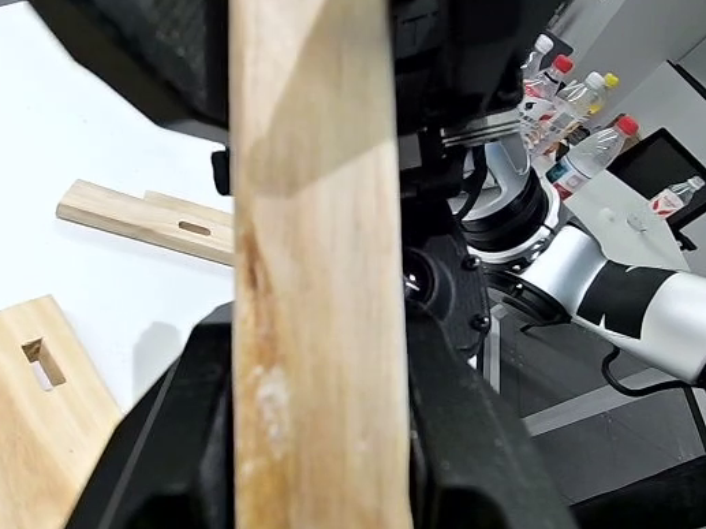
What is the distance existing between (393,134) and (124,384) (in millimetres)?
311

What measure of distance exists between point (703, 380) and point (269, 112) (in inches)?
13.47

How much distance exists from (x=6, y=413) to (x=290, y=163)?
0.903 feet

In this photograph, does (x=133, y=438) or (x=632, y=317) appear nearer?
(x=133, y=438)

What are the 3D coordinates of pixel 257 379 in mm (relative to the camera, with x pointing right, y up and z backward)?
(-13, -16, -55)

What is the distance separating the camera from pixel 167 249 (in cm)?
39.4

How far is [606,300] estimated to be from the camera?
0.987ft

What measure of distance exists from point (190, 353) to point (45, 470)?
9.24 inches

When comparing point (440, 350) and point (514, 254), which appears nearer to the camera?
point (440, 350)

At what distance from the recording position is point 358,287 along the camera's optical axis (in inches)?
2.25

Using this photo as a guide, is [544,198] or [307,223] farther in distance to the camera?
[544,198]

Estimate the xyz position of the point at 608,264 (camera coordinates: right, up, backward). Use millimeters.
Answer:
(190, -1, -312)

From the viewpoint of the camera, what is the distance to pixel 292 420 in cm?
5.4

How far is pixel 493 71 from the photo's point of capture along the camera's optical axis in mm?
83

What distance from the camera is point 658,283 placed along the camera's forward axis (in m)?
0.291

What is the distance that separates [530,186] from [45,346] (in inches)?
13.16

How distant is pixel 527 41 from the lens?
0.075 metres

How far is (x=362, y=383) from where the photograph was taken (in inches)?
2.18

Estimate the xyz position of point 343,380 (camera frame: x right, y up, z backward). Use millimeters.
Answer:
(-1, -16, -55)

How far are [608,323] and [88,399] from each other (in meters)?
0.363

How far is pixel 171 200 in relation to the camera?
41.7 centimetres
